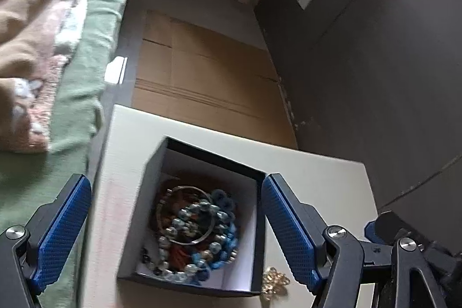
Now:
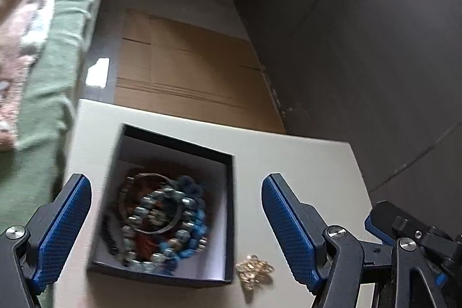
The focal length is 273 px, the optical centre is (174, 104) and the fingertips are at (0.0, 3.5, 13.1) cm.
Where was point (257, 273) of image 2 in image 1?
[275, 285]
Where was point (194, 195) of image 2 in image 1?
[227, 209]
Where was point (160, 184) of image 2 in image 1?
[193, 196]
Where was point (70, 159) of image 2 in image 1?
[104, 165]
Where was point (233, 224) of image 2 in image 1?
[263, 239]
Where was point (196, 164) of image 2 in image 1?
[228, 178]
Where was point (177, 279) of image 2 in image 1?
[202, 288]
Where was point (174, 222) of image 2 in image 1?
[207, 234]
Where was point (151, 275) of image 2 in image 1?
[178, 284]
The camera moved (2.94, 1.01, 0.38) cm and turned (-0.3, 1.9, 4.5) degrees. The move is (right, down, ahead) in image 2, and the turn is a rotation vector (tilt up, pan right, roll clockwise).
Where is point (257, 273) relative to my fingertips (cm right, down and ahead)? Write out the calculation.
In image 1: (275, 285)
Lens distortion: too large to triangulate
Estimated depth ≈ 22.5 cm
Right of the camera ≈ 8.3 cm
Down from the camera ≈ 16.9 cm
From the fingertips = (right, down, depth) − fingertips = (8.3, 16.9, 22.5) − (0.0, 3.5, 13.1) = (8.3, 13.4, 9.4) cm
Between the fingers? no
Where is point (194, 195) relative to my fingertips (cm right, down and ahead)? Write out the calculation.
In image 1: (227, 209)
Lens distortion: too large to triangulate
Estimated depth ≈ 22.6 cm
Right of the camera ≈ 1.7 cm
Down from the camera ≈ 7.9 cm
From the fingertips = (right, down, depth) − fingertips = (1.7, 7.9, 22.6) − (0.0, 3.5, 13.1) = (1.7, 4.4, 9.5) cm
Between the fingers? no
